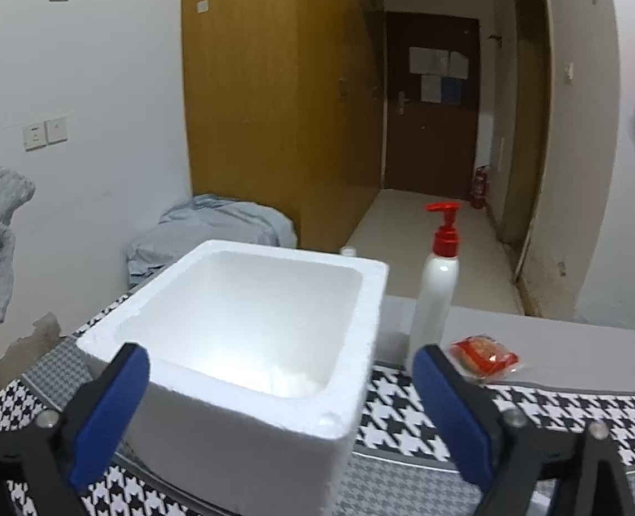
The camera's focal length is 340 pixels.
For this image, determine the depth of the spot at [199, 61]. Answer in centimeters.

Its depth is about 131.1 cm.

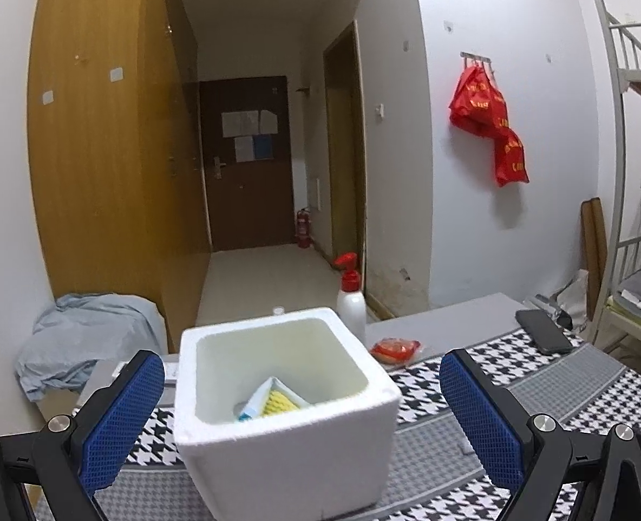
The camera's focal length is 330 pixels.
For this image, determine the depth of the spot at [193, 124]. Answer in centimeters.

Its depth is about 294.6 cm.

